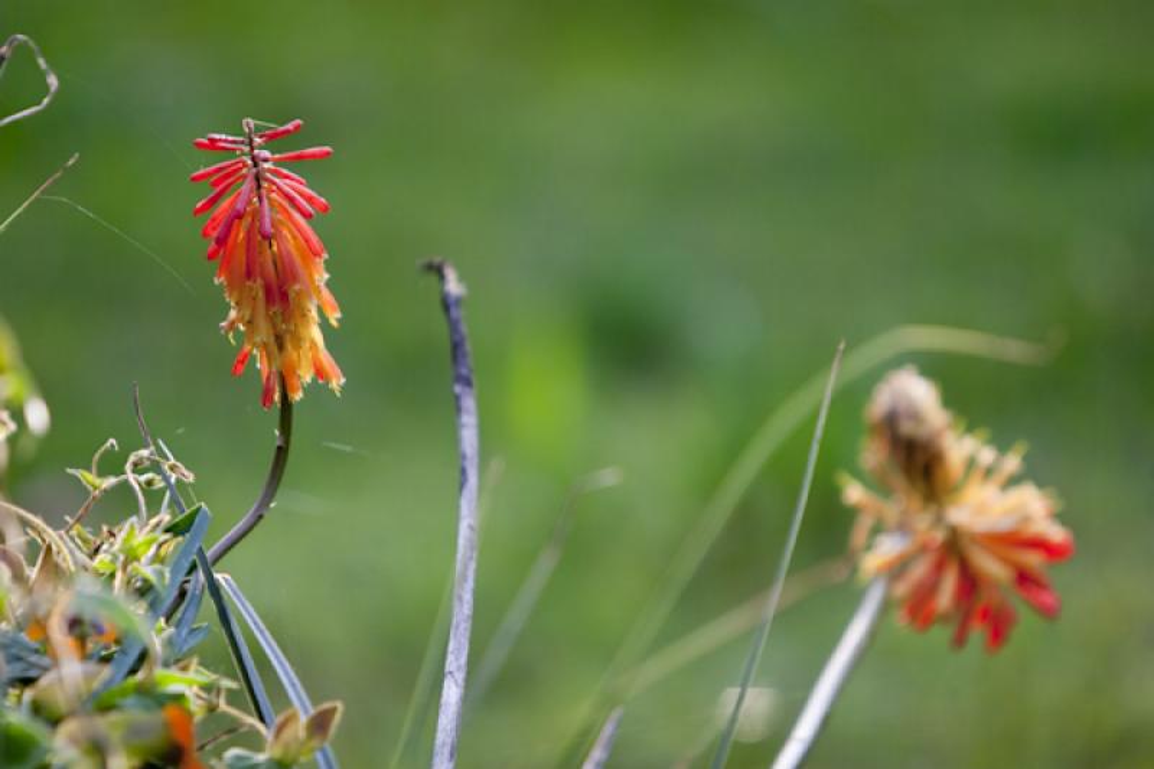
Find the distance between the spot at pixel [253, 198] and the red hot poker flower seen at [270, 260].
Around 25 mm
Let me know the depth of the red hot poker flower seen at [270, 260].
Around 973 mm
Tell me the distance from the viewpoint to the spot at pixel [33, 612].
Around 874 mm
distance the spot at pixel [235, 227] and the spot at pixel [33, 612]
Around 188 mm
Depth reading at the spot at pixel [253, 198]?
Around 974 mm
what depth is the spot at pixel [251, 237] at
Around 978 mm
